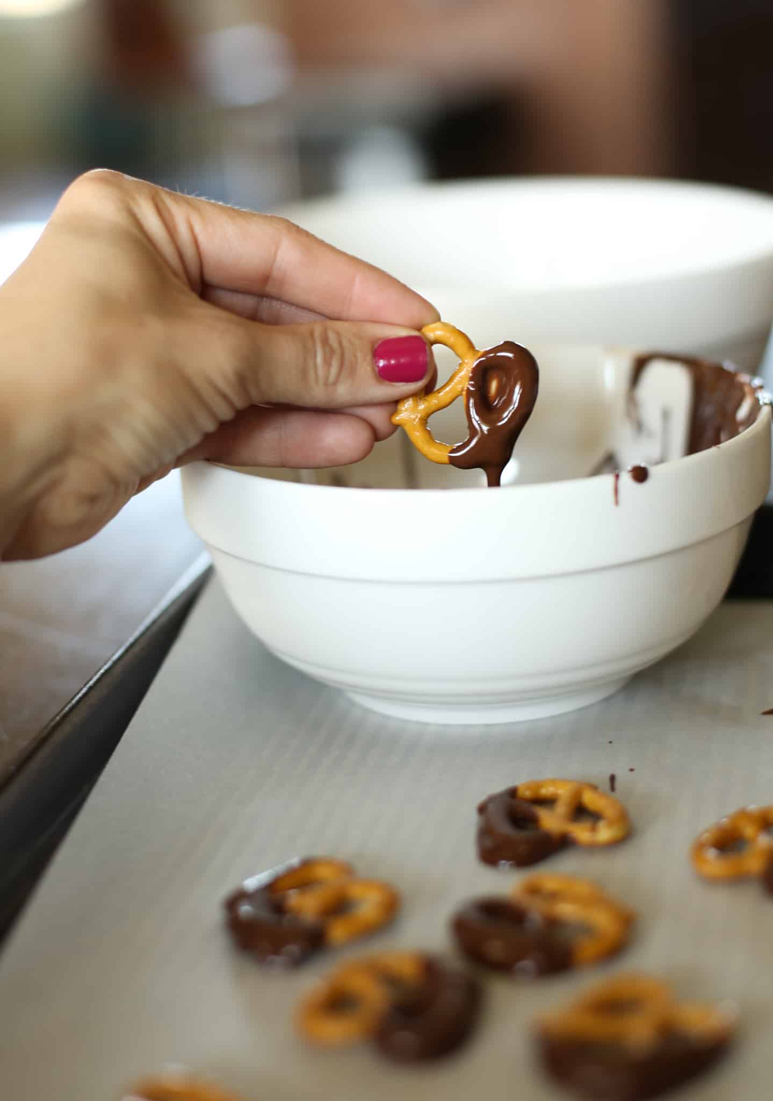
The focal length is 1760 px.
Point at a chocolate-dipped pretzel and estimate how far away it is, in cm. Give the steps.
Location: (392, 1006)
Edge pixels: (298, 1008), (478, 1004)
Size in pixels = √((478 - 298)² + (1008 - 1004)²) = 180 px
Physical size ≈ 4.5 cm
Distance = focal length · physical size / size in pixels = 1760 · 4.5 / 180 = 44.0 cm
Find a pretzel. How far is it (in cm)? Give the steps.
Location: (635, 1016)
Edge pixels: (542, 1016), (731, 1016)
Size in pixels = 731 - 542 = 189 px
Physical size ≈ 4.7 cm
Distance = focal length · physical size / size in pixels = 1760 · 4.7 / 189 = 43.8 cm
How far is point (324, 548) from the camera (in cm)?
53.6
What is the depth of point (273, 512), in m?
0.542
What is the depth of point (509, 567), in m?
0.529
